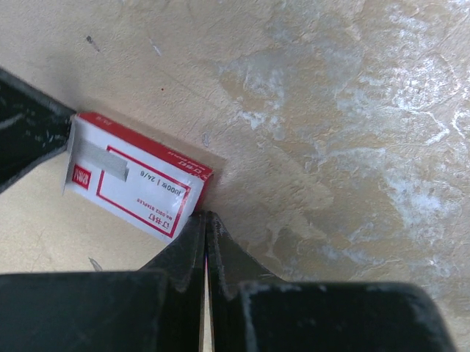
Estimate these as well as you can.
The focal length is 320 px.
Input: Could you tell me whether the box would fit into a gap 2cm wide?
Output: No
